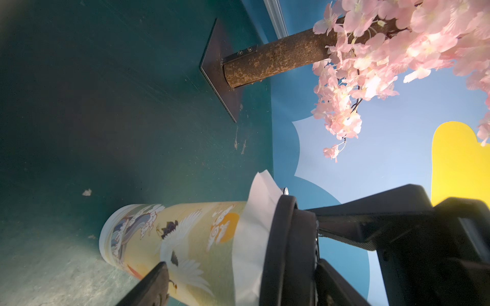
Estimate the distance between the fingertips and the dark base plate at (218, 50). 14.1 inches
